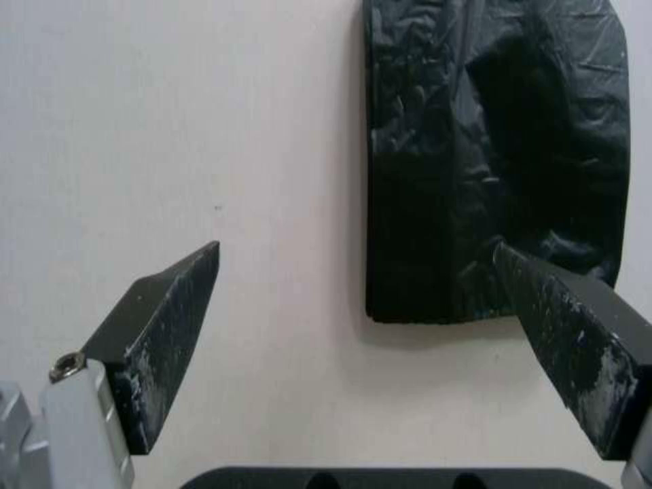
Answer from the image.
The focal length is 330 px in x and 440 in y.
1. If I'm looking through this camera, how far away is point (x=514, y=420)?
Options: 0.734 meters | 0.459 meters
0.459 meters
2. Guess how far point (x=627, y=81) is from the lens.
Options: 0.850 meters | 0.544 meters | 0.348 meters | 0.223 meters
0.348 meters
3. Estimate how far from the lens point (x=312, y=62) is.
Options: 0.160 meters | 0.076 meters | 0.337 meters
0.337 meters
4. What distance separates point (x=28, y=329) from the camera?
Options: 0.247 meters | 0.366 meters | 0.167 meters
0.366 meters
5. So how far away from us is point (x=56, y=129) in this picture?
Options: 0.746 meters | 0.328 meters | 1.124 meters | 0.495 meters
0.328 meters
6. Tell me how far into the scene point (x=344, y=417) sits, measured from the camera.
Options: 0.780 meters | 0.433 meters
0.433 meters
7. Need depth of point (x=378, y=361) from the camera.
Options: 0.251 meters | 0.421 meters
0.421 meters
